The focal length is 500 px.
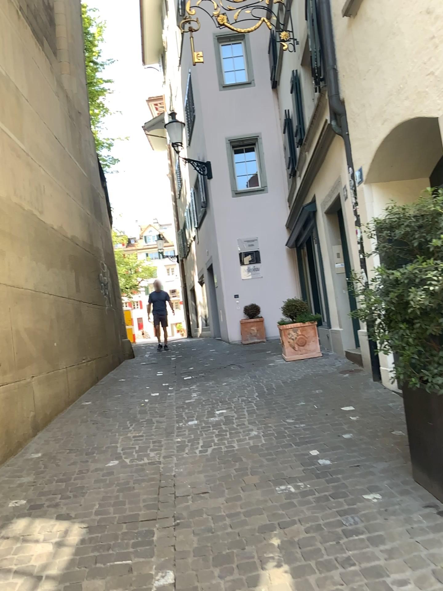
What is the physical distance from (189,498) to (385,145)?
3357mm

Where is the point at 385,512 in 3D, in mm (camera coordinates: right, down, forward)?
(843, 1131, 2562)

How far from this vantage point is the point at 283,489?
3016mm

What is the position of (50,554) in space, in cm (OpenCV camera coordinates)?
(-89, 134, 256)

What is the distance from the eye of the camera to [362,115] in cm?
466

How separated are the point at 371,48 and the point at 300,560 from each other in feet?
13.5

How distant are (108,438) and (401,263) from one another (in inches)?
121

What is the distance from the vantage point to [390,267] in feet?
9.04

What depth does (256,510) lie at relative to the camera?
9.19ft

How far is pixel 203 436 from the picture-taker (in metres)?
4.31

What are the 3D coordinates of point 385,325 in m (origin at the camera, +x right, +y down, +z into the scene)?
(0.90, 0.17, 2.72)

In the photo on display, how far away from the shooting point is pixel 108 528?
109 inches

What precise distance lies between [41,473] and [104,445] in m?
0.64

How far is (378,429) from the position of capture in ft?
12.8

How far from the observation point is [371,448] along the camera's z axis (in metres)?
3.51

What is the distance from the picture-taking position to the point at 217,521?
2730 millimetres
